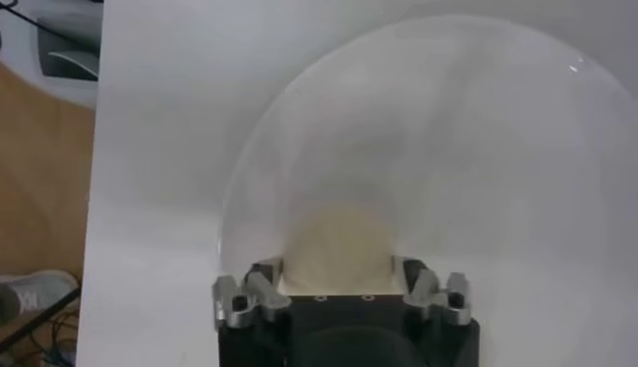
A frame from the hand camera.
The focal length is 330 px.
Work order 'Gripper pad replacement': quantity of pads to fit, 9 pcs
What's the range from the camera to the point at (102, 296) in centimeters? -> 24.5 centimetres or so.
Need the farther of the point at (83, 311) and the point at (62, 325) from the camera. -> The point at (62, 325) is more distant.
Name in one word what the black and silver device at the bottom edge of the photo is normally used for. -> Gripping
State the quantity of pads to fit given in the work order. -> The work order calls for 9 pcs.
Measure the straight-line distance from the point at (62, 325) to the plate near (478, 160). Use centimeters. -> Roughly 122.4 centimetres in a straight line.
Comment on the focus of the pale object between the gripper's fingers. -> It is blurry, with soft, indistinct edges.
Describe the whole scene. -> A black and silver gripper reaches in from the bottom edge, with a blurry, pale cream rounded object between its fingers. Beneath it is a large, round, whitish plate on a white surface. To the left, a brown floor is visible with part of a shoe and some dark cables.
